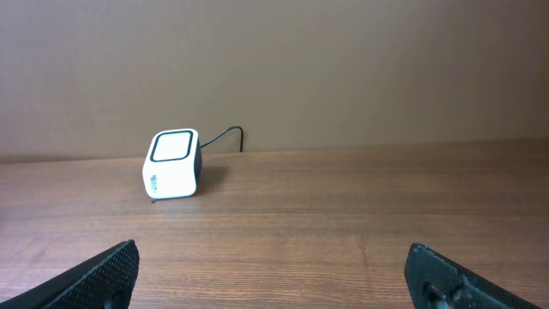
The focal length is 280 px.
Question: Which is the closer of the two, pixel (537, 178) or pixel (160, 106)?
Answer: pixel (537, 178)

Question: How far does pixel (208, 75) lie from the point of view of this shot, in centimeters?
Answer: roughly 57.9 centimetres

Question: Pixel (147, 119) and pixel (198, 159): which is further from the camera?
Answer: pixel (147, 119)

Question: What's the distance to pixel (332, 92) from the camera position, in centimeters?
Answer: roughly 57.1 centimetres

